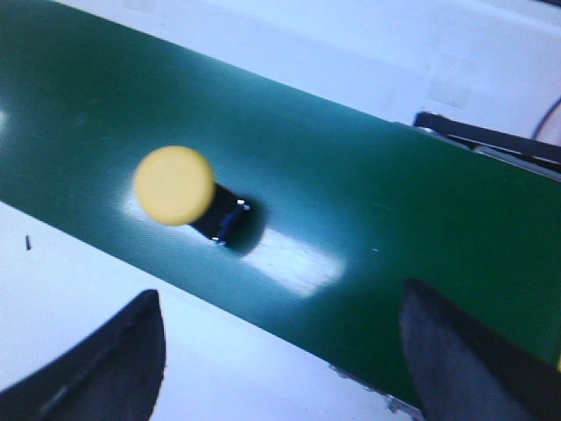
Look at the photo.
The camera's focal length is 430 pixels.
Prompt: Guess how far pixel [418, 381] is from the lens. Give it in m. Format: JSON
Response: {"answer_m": 0.105}

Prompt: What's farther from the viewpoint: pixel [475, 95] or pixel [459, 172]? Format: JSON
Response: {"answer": "pixel [475, 95]"}

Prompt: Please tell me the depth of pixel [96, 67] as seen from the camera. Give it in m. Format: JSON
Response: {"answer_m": 0.301}

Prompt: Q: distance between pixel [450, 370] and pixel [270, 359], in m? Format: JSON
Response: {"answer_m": 0.247}

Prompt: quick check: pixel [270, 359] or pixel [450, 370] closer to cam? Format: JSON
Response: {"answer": "pixel [450, 370]"}

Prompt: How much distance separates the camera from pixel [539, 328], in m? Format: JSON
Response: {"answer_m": 0.235}

